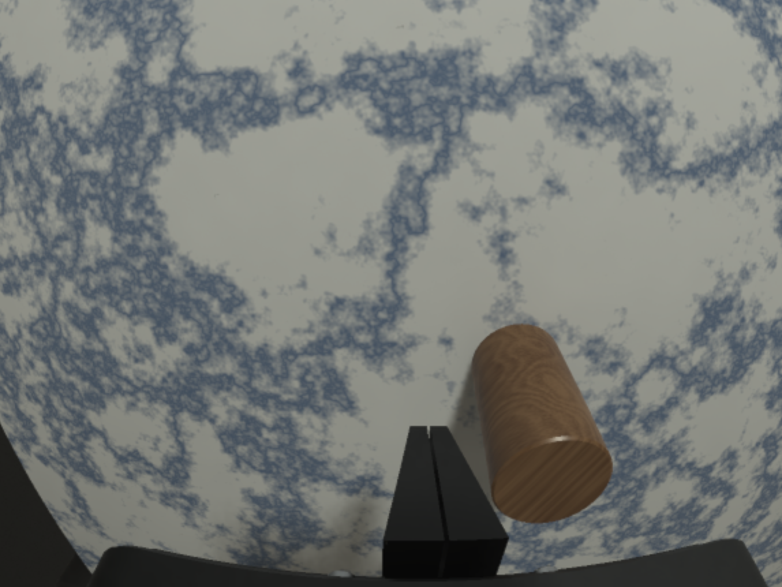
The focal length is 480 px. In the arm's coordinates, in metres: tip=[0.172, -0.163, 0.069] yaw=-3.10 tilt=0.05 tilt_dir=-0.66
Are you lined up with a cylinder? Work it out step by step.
Cylinder: at (537, 427)
Going straight down, the gripper lands at: (424, 299)
Gap right in the picture ≈ 0.035 m
Gap up in the picture ≈ -0.011 m
Picture right, in the arm's axes = (cos(yaw), sin(yaw)) = (cos(-3.10), sin(-3.10)) = (-0.999, -0.042)
Picture up, in the arm's axes = (-sin(yaw), cos(yaw)) = (0.042, -0.999)
Move = gap right × picture right + gap up × picture up = 0.035 × (-0.999, -0.042) + (-0.011) × (0.042, -0.999) = (-0.035, 0.010) m
Goal = tip + move = (0.172, -0.163) + (-0.035, 0.010) = (0.137, -0.153) m
Distance to move = √((-0.035)² + 0.010²) = 0.036 m
Lined up (within 0.02 m)? 0.036 ≥ 0.02, so no
